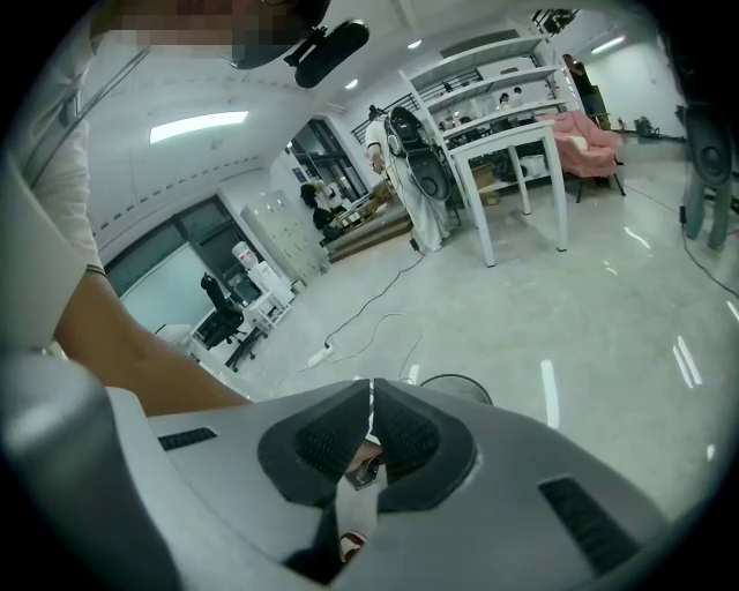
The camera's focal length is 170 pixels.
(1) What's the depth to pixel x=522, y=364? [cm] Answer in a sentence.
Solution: In camera coordinates, pixel x=522, y=364 has a depth of 53.3 cm.
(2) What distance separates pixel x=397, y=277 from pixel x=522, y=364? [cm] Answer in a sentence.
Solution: The actual distance between pixel x=397, y=277 and pixel x=522, y=364 is close to 120.0 cm.
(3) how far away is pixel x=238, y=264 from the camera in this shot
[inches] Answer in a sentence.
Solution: From the lens, pixel x=238, y=264 is about 113.9 in away.
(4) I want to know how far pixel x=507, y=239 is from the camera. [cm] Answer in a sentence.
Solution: Measured from the camera, pixel x=507, y=239 is 115.2 cm away.
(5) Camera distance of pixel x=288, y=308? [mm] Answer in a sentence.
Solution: From where the picture was taken, pixel x=288, y=308 is about 2486 mm away.
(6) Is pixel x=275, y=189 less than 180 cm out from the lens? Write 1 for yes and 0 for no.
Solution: 0
